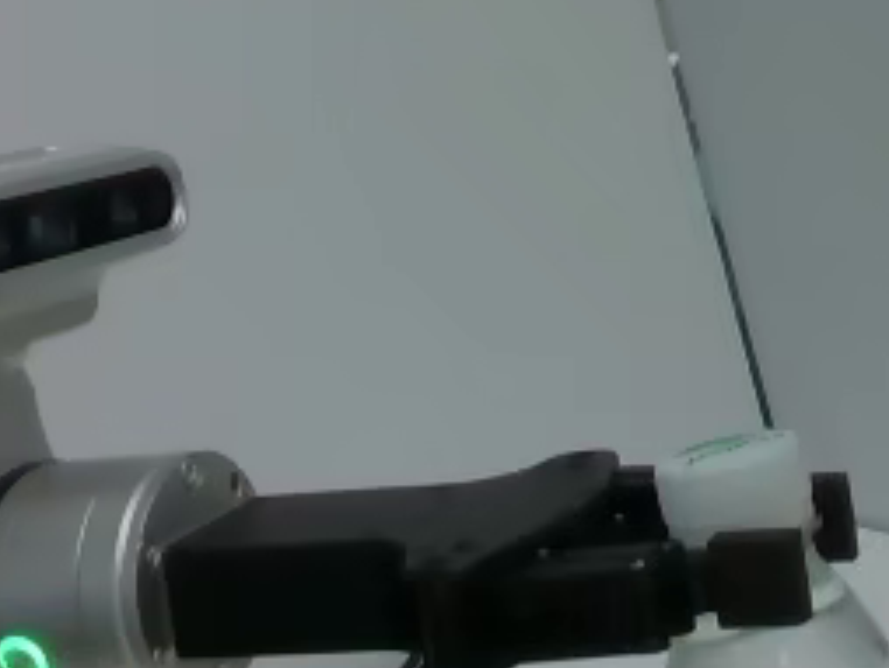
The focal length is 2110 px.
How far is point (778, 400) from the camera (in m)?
1.03
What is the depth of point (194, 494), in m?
0.49
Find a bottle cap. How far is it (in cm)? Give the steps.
Location: (743, 480)
Edge pixels: (658, 497), (807, 477)
Apparent span = √((807 - 658)² + (497 - 477)²) = 150 px
Physical span ≈ 3.1 cm
Depth = focal length · physical span / apparent span = 2110 · 3.1 / 150 = 43.6 cm
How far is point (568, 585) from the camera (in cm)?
43.5
